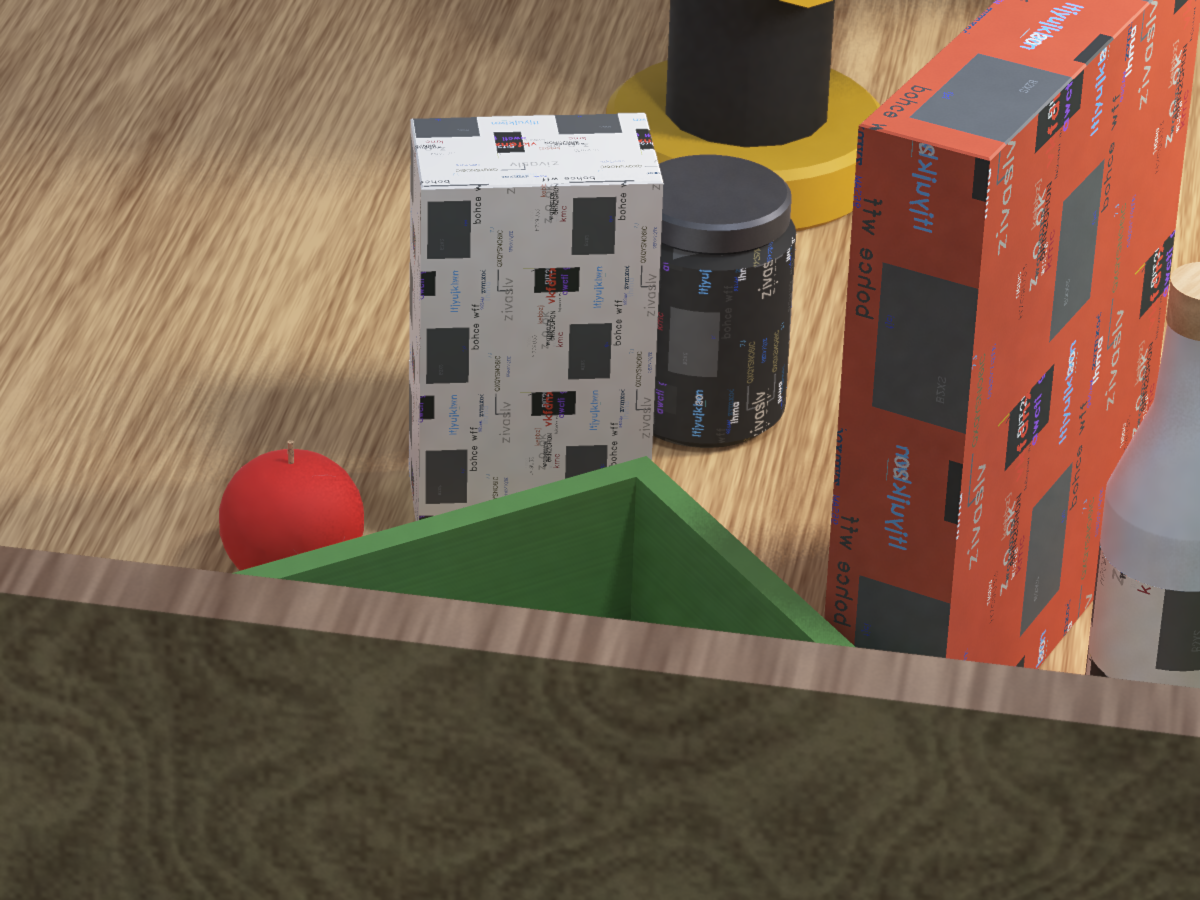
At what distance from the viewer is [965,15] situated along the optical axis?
221.7 centimetres

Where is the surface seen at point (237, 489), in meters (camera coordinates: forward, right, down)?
(1.700, -0.150, 0.016)

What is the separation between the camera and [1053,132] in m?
1.515

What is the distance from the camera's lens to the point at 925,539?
1.552m

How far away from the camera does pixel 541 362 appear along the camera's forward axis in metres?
1.711

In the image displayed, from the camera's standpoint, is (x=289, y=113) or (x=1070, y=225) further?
(x=289, y=113)

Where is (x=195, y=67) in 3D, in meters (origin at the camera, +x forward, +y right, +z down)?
(2.137, -0.211, -0.199)

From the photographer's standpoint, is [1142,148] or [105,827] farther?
[1142,148]

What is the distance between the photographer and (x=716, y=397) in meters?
1.808

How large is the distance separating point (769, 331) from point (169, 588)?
82.8 cm

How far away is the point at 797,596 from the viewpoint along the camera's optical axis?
5.229 feet

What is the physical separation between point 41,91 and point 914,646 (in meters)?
0.718

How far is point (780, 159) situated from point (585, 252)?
12.82 inches

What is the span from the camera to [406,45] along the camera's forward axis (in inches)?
85.27

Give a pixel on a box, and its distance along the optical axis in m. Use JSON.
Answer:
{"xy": [529, 301], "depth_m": 1.695}

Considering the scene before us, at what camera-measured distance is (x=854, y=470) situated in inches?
61.16

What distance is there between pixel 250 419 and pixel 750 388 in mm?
225

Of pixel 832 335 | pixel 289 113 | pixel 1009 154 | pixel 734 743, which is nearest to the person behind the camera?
pixel 734 743
